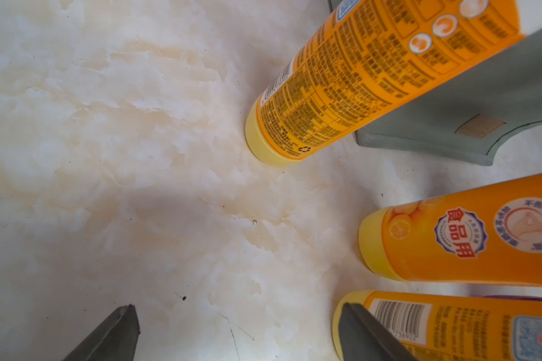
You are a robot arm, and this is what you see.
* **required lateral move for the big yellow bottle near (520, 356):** right
